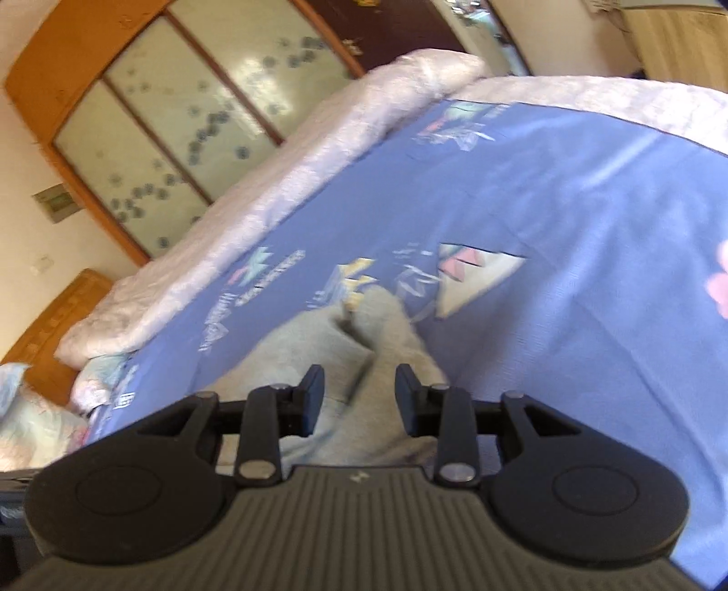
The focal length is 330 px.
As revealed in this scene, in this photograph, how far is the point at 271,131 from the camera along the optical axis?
2155mm

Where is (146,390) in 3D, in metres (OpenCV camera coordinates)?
(-0.481, 0.224, 0.639)

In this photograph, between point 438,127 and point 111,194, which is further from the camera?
point 111,194

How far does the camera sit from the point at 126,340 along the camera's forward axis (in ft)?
3.28

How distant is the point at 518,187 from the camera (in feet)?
1.03

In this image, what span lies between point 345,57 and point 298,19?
1.481 ft

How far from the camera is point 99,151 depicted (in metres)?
1.88

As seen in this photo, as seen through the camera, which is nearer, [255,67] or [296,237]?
[296,237]

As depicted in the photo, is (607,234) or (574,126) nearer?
(607,234)

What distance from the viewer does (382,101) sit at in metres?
0.78

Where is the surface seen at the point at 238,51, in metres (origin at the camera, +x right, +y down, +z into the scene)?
(-0.811, -1.648, 1.765)

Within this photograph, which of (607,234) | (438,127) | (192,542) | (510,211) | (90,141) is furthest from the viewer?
(90,141)

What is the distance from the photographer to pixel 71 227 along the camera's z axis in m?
1.83

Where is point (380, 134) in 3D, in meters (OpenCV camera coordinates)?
(0.061, -0.415, 0.818)

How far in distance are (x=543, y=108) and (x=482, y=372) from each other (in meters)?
0.42

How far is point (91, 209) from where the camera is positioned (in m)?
2.05

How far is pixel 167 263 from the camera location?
1.42m

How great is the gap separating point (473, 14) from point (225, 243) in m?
2.76

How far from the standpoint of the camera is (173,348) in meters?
0.71

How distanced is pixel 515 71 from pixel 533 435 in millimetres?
2860

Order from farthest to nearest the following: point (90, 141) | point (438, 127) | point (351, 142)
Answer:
point (90, 141) → point (351, 142) → point (438, 127)

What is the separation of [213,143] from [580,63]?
2.38m

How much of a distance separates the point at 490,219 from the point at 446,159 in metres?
0.21
